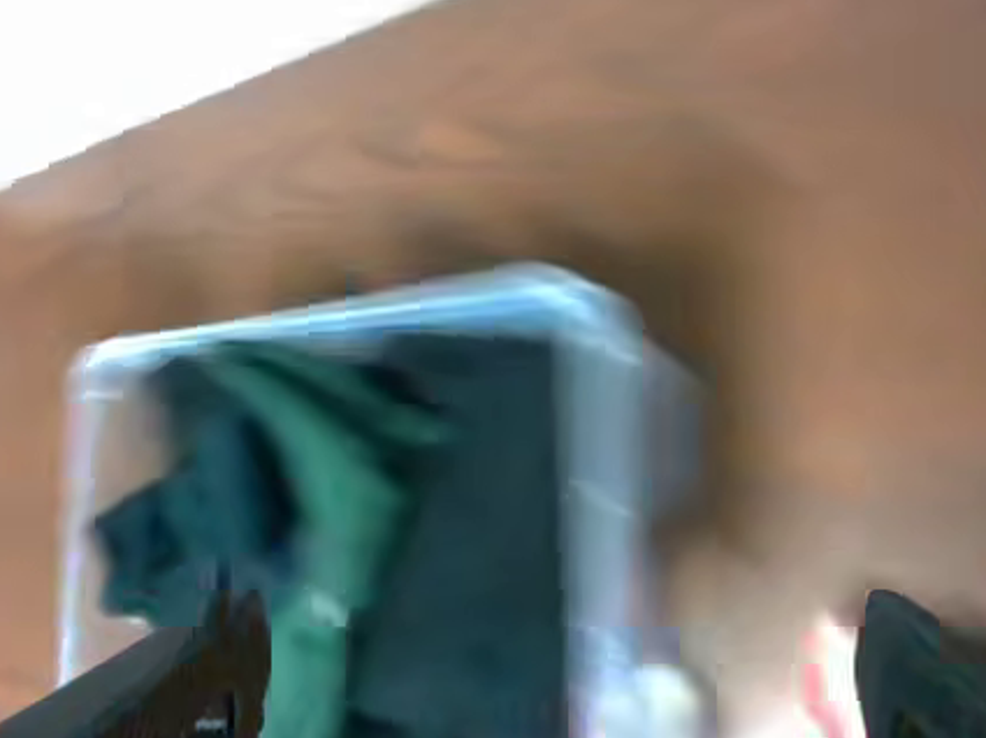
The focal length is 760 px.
Along the approach vector, what's the offset from the TCP to the black garment at <458, 641>?

I'd say 186 mm.

Which way to the black garment at <458, 641> from the tool tip, left or right?

Pretty sure it's left.

